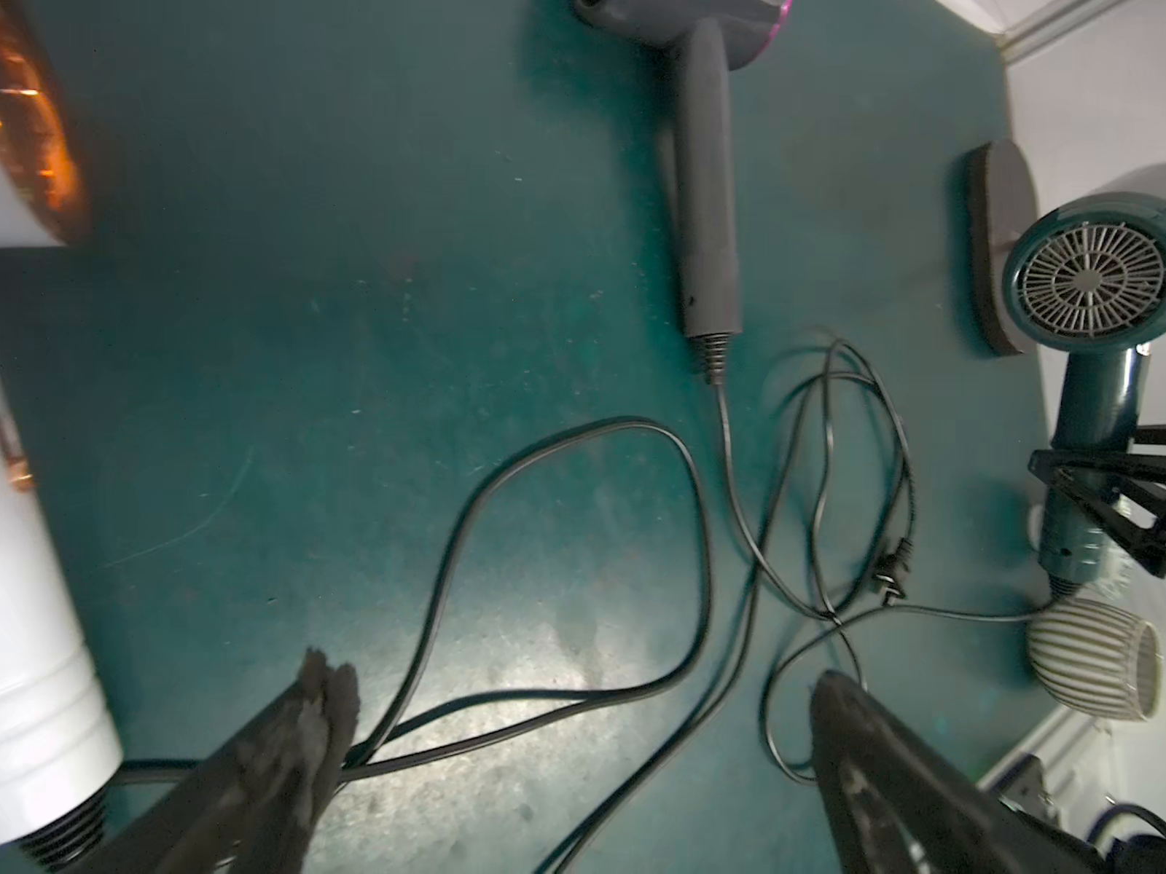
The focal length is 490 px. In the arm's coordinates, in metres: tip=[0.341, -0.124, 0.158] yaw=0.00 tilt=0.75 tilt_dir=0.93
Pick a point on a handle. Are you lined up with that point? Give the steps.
Handle: at (710, 298)
Going straight down, the gripper lands at: (418, 573)
Gap right in the picture ≈ 0.154 m
Gap up in the picture ≈ 0.136 m
Picture right, in the arm's axes = (cos(yaw), sin(yaw)) = (cos(0.00), sin(0.00)) = (1.000, 0.000)
Picture up, in the arm's axes = (-sin(yaw), cos(yaw)) = (0.000, 1.000)
Move = gap right × picture right + gap up × picture up = 0.154 × (1.000, 0.000) + 0.136 × (0.000, 1.000) = (0.154, 0.136) m
Target = tip + move = (0.341, -0.124) + (0.154, 0.136) = (0.495, 0.012) m
Distance to move = √(0.154² + 0.136²) = 0.205 m
Lined up (within 0.02 m)? 0.205 ≥ 0.02, so no
